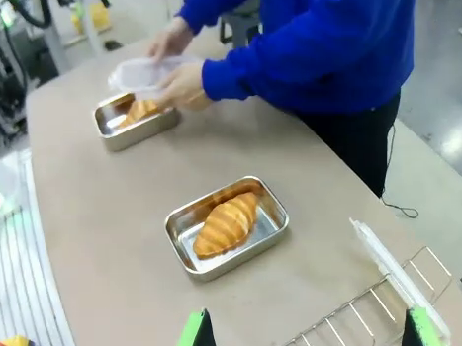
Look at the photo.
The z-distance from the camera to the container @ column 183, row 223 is 59.9 centimetres.
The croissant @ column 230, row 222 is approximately 7.6 centimetres in width.
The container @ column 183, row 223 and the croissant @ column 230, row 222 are 8.6 centimetres apart.
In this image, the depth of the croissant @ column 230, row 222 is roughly 58.0 centimetres.
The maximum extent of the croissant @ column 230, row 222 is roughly 11.6 centimetres.
